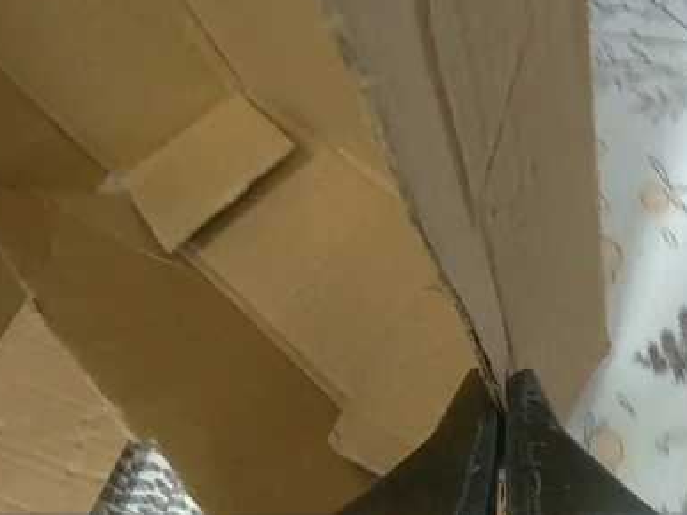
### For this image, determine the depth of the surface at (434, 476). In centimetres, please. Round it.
9

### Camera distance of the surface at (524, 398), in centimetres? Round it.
12

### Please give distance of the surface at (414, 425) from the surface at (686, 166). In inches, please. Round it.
5

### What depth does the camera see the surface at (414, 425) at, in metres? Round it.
0.23

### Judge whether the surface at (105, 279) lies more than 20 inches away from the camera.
No.

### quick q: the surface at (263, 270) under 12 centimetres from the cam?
No.

